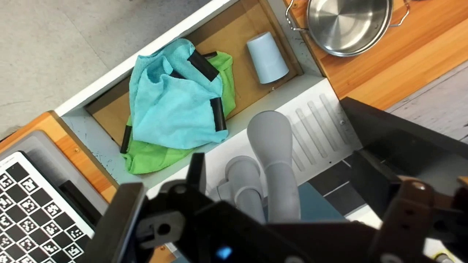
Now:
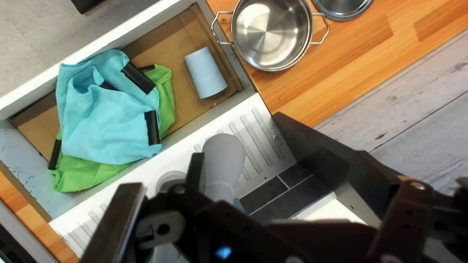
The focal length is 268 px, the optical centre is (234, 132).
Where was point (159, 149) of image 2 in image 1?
[226, 135]
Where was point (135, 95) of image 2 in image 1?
[201, 83]
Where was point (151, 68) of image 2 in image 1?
[213, 55]
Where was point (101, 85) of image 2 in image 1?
[170, 74]
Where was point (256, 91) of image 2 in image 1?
[323, 76]
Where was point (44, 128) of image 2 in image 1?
[114, 115]
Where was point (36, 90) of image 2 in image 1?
[114, 81]
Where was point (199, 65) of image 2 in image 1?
[262, 50]
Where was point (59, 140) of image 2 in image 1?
[129, 126]
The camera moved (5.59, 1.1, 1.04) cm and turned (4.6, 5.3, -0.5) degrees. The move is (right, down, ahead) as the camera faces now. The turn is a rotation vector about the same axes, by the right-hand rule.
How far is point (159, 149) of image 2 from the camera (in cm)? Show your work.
Same point in image 1: (226, 135)
Lens distortion: small
Without the rotation = (226, 135) rotated by (-4.6, -5.3, 0.5) degrees = (201, 157)
Parallax in x = 201 - 159 = 42 px
Pixels from centre = 201 - 234 = -33 px
Depth = (focal length · move right - pixels from centre · move ahead) / parallax = (268 · 5.59 - (-33) · 1.04) / 42 = (1498.12 - (-34.32)) / 42 = 1532.44 / 42 = 36.5 cm
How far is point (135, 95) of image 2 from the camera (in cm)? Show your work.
Same point in image 1: (201, 83)
Lens distortion: small
Without the rotation = (201, 83) rotated by (-4.6, -5.3, 0.5) degrees = (176, 104)
Parallax in x = 176 - 135 = 41 px
Pixels from centre = 176 - 234 = -58 px
Depth = (focal length · move right - pixels from centre · move ahead) / parallax = (268 · 5.59 - (-58) · 1.04) / 41 = (1498.12 - (-60.32)) / 41 = 1558.44 / 41 = 38.0 cm
